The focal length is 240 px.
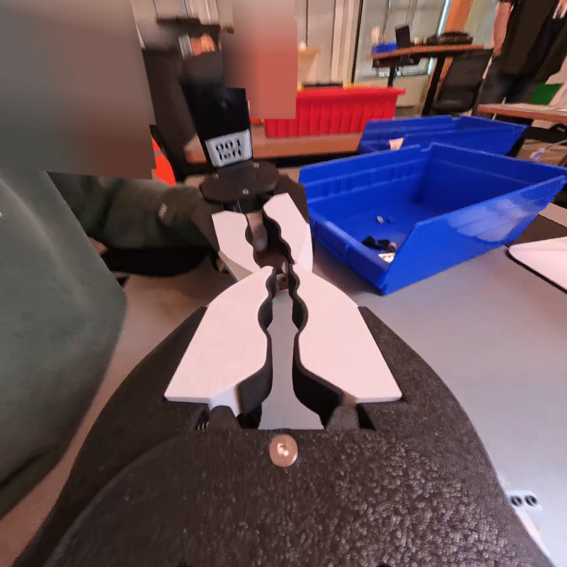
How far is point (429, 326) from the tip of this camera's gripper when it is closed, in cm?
19.6

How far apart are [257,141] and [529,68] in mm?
2220

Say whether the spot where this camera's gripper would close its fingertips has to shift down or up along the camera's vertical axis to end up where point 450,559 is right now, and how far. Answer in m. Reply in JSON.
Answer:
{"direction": "down", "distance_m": 0.051}

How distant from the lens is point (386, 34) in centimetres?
483.3

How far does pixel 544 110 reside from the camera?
1419mm

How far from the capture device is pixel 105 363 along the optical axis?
232 millimetres

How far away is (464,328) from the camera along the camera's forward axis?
24.8 cm

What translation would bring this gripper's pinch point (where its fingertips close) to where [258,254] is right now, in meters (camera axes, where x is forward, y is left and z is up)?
(0.095, 0.025, 0.021)

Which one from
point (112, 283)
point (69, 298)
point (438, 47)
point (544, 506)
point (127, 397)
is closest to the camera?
point (127, 397)

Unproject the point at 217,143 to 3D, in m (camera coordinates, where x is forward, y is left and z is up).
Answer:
(0.203, 0.056, 0.120)

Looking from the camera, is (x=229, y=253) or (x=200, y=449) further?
(x=229, y=253)

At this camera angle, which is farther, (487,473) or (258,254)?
(258,254)

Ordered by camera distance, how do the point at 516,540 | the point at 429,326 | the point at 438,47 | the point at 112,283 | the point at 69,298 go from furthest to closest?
the point at 438,47 → the point at 112,283 → the point at 429,326 → the point at 69,298 → the point at 516,540

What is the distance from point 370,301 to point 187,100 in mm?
255

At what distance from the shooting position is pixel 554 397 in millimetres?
193

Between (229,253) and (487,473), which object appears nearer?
(487,473)

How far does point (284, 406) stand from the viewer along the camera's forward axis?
19.7 cm

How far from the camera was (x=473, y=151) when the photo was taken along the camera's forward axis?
1.265ft

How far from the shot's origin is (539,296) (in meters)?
0.278

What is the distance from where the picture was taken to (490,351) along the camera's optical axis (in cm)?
22.7

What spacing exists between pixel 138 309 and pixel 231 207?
0.184 metres

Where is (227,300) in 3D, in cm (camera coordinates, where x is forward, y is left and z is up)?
(9.9, 2.3, -0.7)

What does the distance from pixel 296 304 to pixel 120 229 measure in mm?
357

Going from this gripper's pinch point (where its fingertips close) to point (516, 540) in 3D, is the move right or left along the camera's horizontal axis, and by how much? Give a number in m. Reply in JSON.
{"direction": "right", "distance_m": 0.041}

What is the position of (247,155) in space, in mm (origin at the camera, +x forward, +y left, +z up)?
(227, 34, 122)

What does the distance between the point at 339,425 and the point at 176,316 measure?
0.262m

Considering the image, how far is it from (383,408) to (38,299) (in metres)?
0.265
